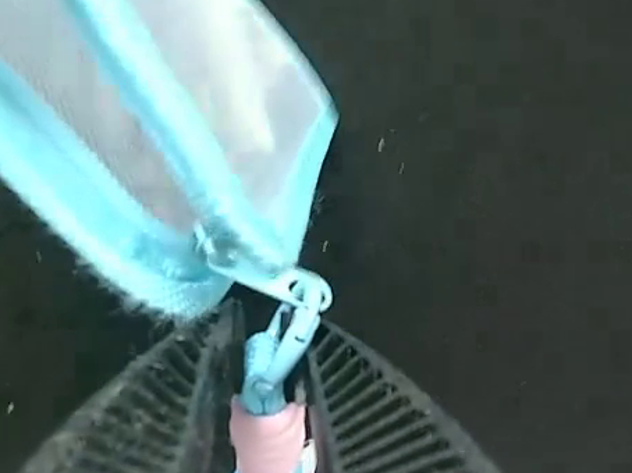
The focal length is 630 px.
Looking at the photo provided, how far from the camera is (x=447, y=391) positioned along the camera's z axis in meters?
0.291

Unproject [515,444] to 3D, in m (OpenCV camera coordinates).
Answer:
(0.092, 0.096, 0.295)

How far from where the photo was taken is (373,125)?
12.48 inches

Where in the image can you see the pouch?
(127, 116)

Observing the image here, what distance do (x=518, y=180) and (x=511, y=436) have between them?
0.130 meters

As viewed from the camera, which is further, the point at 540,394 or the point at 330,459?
the point at 540,394

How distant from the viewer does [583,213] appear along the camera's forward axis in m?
0.341

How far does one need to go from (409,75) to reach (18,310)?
21.8cm

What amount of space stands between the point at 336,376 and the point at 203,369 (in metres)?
0.024

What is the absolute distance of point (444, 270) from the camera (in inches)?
12.13

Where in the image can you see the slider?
(299,290)

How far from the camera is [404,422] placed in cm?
10.2

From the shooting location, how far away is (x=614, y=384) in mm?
319

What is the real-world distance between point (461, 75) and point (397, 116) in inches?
1.93

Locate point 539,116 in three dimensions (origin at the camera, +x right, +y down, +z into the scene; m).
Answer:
(0.123, -0.067, 0.351)

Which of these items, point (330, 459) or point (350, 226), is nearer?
point (330, 459)

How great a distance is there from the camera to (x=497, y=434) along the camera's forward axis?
0.293m

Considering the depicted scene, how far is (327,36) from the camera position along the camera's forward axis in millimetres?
323
